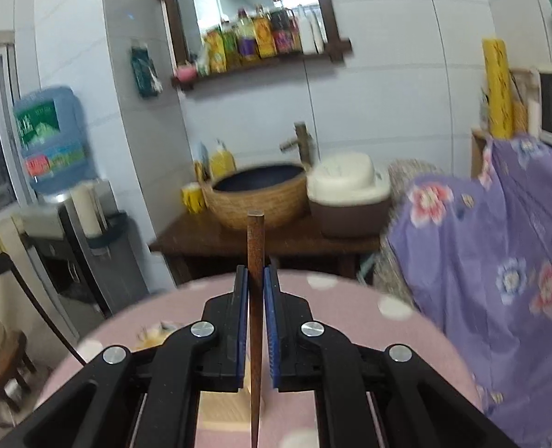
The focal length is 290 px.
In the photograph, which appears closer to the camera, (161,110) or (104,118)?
(104,118)

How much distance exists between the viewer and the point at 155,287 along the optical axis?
3.838ft

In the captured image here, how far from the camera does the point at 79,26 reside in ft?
2.239

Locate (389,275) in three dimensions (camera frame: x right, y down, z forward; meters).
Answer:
(0.330, 0.153, 0.774)

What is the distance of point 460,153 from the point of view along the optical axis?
1.013 meters

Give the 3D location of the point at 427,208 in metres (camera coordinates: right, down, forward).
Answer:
(0.411, -0.036, 0.696)

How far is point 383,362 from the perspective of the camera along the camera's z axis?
6.9 centimetres

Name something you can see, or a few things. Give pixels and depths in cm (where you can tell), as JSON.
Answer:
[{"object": "cream basket", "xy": [222, 409], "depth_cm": 30.9}, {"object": "brown wooden chopstick", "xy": [255, 245]}]

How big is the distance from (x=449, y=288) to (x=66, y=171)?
1275 mm

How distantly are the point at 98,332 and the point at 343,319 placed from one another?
556mm

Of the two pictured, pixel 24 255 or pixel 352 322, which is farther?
pixel 24 255

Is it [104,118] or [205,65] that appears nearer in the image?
[104,118]

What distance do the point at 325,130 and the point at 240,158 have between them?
395mm

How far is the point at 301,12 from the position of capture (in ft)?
2.759

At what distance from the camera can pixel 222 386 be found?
0.065 meters

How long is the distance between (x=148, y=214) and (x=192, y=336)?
102.2cm

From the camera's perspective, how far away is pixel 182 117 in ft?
3.928

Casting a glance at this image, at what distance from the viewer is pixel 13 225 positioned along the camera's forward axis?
785 millimetres
